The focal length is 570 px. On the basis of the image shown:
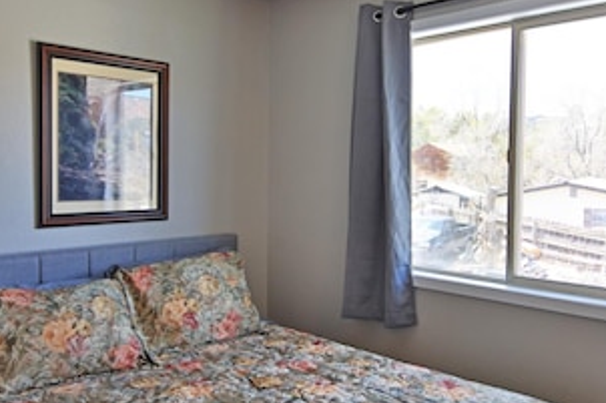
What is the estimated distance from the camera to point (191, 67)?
318cm

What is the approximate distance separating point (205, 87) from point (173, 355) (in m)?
1.54

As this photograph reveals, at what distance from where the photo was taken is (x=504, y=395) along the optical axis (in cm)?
209

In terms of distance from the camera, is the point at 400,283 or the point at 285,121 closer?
the point at 400,283

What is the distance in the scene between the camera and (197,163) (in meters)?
3.23

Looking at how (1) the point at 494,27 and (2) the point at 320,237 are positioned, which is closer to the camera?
(1) the point at 494,27

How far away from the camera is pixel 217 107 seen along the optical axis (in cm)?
332

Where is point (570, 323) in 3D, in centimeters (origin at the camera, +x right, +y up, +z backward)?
(109, -50, -240)

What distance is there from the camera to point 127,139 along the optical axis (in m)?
2.88

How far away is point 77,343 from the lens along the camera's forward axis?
7.25ft

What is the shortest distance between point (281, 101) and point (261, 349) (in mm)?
1579

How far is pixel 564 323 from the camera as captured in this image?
2.41 meters

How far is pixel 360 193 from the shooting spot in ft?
9.76

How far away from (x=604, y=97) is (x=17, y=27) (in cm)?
253

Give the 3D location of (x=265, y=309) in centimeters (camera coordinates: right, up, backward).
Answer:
(-24, -69, -364)

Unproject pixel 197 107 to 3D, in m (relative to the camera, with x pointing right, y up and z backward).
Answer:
(-0.60, 0.54, -3.22)

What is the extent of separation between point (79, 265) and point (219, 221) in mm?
908

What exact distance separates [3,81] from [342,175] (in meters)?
1.74

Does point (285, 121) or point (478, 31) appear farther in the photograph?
point (285, 121)

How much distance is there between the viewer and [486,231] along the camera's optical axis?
274cm

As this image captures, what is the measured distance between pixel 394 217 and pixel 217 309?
97 cm
